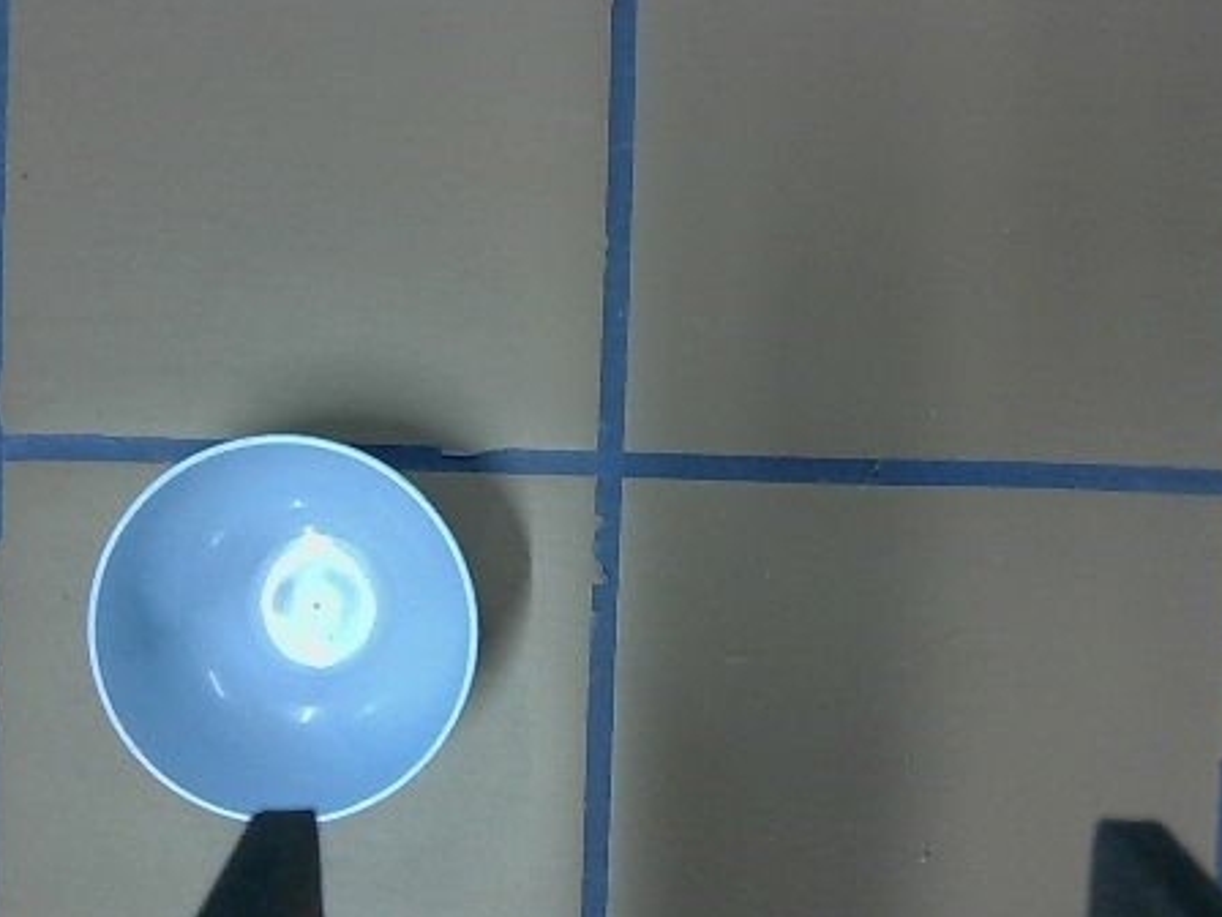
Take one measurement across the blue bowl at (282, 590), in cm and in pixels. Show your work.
Actual size ~ 13.6 cm
Edges: (88, 621), (475, 632)
Apparent size = sqrt((475 - 88)**2 + (632 - 621)**2) = 387 px
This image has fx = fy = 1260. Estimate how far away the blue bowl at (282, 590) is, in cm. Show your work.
Distance from the camera = focal length * actual size / apparent size = 1260 * 13.6 / 387 = 44.3 cm
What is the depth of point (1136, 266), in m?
0.473
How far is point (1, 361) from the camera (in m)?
0.495
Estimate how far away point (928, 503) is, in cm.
48.1
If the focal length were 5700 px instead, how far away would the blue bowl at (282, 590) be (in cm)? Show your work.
Distance from the camera = focal length * actual size / apparent size = 5700 * 13.6 / 387 = 200.3 cm
